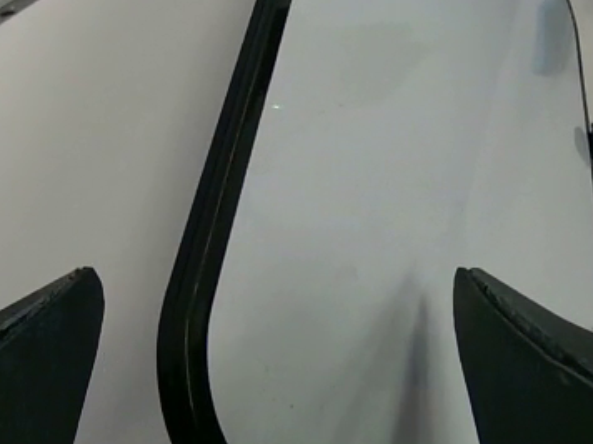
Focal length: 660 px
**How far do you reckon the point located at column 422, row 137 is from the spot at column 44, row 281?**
18.4 cm

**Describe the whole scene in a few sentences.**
A smooth, pale surface fills most of the view, with a dark strip running down it and curving near the bottom. Two dark gripper fingers reach in from the lower left and lower right. Faint shadows or reflections show on the pale surface, and a thin dark line runs along the upper right.

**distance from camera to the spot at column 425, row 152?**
The camera is 18.6 cm from the spot at column 425, row 152.

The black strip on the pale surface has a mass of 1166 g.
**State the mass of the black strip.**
The black strip has a mass of 1166 g.

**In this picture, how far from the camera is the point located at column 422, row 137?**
It's roughly 18.7 cm from the lens.

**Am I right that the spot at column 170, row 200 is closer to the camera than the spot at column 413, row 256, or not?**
nope

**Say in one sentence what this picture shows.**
It shows a close view of a pale, smooth surface crossed by a black strip, with two dark gripper fingers at the lower edges.

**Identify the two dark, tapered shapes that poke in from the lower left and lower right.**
They are most likely the fingers of the gripper that carries the camera.

